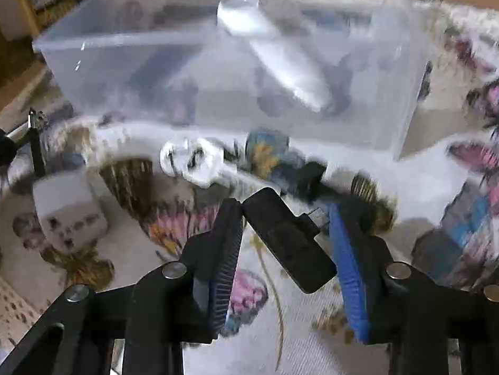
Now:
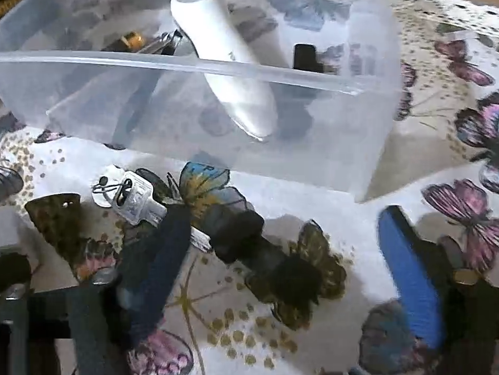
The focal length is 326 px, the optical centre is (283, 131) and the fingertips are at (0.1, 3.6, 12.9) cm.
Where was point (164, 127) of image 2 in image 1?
[224, 109]
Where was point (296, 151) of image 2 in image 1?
[345, 115]
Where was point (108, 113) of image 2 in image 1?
[169, 98]
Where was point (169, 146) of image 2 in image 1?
[230, 124]
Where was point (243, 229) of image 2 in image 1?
[309, 173]
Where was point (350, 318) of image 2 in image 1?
[400, 247]
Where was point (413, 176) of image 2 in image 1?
[437, 139]
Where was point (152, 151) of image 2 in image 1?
[214, 129]
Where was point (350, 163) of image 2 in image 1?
[388, 126]
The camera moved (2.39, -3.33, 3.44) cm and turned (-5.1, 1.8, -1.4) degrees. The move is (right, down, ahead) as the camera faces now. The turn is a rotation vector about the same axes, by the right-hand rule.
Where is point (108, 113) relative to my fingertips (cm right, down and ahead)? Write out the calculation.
Same point in image 1: (169, 98)
Lens distortion: too large to triangulate
Depth ≈ 14.7 cm
Right of the camera ≈ -8.8 cm
Down from the camera ≈ -0.9 cm
Offset = (right, down, depth) − fingertips = (-8.8, -0.9, 14.7) − (0.1, 3.6, 12.9) = (-8.9, -4.5, 1.8) cm
Between the fingers? no
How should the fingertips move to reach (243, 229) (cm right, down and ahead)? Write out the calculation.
Same point in image 1: (309, 173)
Lens distortion: small
Corrected for the turn = (309, 173) rotated by (5.1, -1.8, 1.4) degrees = (298, 144)
Shift in y = 144 − 229 = -85 px
Pixels from centre = 144 − 131 = 13 px
Depth = (focal length × move down − pixels from centre × move ahead) / shift = (326 × (-3.33) − 13 × 3.44) / (-85) = (-1085.58 − 44.72) / (-85) = -1130.3 / (-85) = 13.3 cm
Right of the camera = (x − centre x) × depth / focal length = (243 − 283) × 13.3 / 326 = -1.6 cm
Down from the camera = (y − centre y) × depth / focal length = (229 − 131) × 13.3 / 326 = 4.0 cm
Offset = (right, down, depth) − fingertips = (-1.6, 4.0, 13.3) − (0.1, 3.6, 12.9) = (-1.7, 0.4, 0.4) cm
Between the fingers? yes
